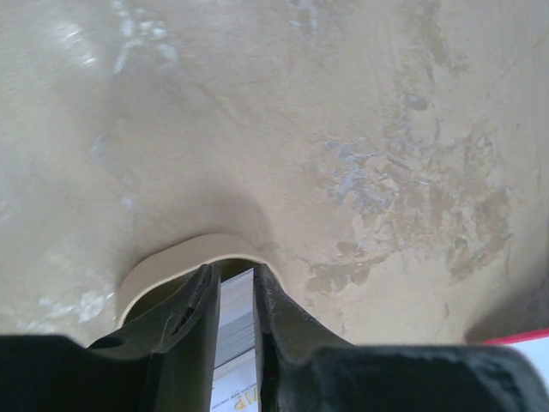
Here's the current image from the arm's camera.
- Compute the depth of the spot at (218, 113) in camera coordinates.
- 219 mm
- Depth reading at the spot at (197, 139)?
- 219 mm
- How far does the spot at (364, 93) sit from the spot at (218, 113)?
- 104 mm
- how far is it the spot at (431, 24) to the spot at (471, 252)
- 206 mm
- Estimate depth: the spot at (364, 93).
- 255 mm
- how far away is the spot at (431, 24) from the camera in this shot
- 260 mm
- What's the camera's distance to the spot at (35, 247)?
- 200 mm
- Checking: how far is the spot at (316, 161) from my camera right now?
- 256 mm
